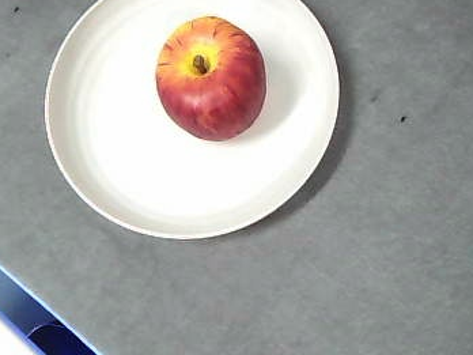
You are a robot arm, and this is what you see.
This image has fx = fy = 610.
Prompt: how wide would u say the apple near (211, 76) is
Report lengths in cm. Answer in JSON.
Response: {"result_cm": 7.2}

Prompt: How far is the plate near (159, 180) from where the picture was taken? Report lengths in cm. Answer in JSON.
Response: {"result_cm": 42.4}

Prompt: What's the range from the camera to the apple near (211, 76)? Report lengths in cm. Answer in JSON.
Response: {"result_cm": 37.3}

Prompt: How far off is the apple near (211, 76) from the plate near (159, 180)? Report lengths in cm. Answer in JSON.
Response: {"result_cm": 8.4}

